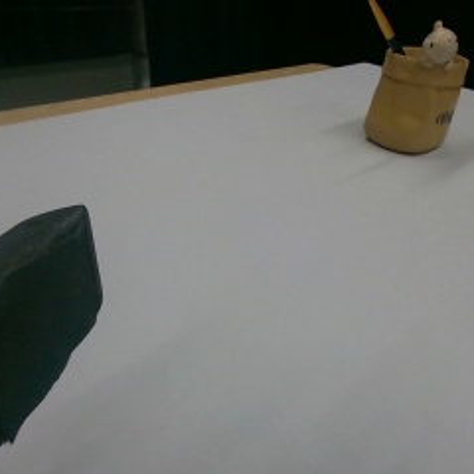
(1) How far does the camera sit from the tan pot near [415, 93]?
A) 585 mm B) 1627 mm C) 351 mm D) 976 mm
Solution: C)
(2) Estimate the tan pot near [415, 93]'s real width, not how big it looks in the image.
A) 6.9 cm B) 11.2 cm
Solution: A)
